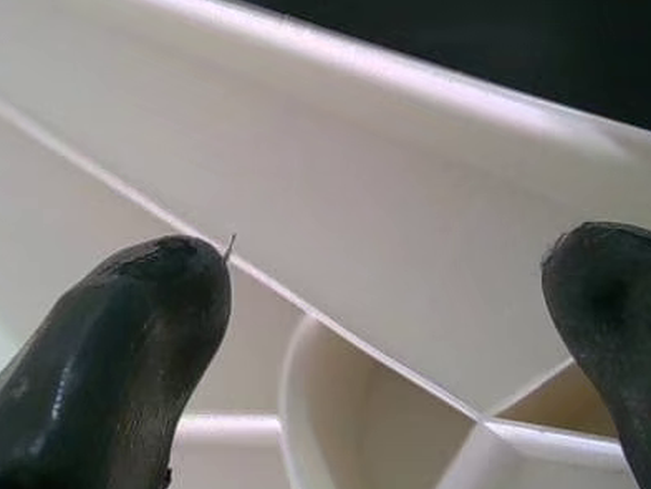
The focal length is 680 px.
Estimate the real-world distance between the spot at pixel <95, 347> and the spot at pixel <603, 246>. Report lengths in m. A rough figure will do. 0.06 m
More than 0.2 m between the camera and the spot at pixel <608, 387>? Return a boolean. False
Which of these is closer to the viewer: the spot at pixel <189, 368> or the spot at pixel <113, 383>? The spot at pixel <113, 383>
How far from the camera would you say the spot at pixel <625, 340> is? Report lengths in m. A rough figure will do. 0.08 m
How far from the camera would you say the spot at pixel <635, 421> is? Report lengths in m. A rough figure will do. 0.08 m
